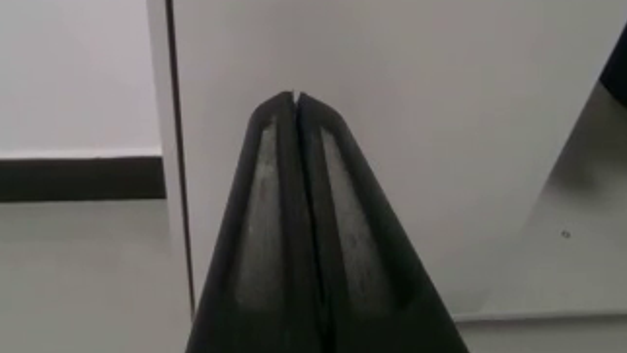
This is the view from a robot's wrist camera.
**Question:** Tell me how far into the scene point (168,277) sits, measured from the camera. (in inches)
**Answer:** 31.7 in

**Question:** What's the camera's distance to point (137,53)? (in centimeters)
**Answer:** 71.7 cm

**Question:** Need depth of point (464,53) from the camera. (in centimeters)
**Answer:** 39.2 cm

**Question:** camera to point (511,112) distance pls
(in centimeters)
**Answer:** 43.5 cm

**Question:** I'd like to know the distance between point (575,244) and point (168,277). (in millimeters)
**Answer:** 472 mm

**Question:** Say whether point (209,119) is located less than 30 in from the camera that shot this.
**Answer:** yes

